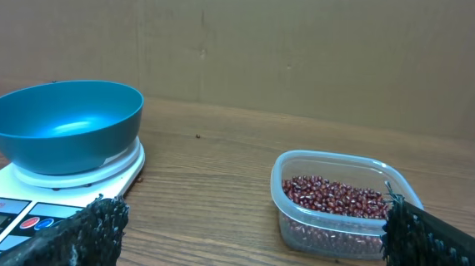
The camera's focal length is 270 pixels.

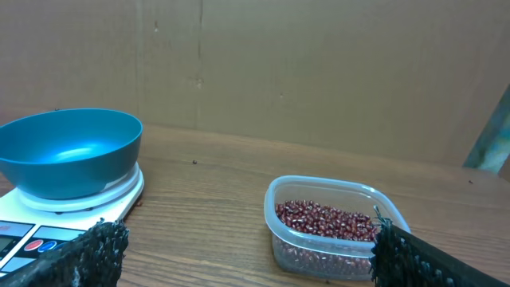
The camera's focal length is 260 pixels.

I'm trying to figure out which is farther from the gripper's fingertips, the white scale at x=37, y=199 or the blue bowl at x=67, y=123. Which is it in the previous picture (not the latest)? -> The blue bowl.
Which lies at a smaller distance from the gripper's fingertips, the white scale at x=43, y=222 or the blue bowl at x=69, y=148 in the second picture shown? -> The white scale.
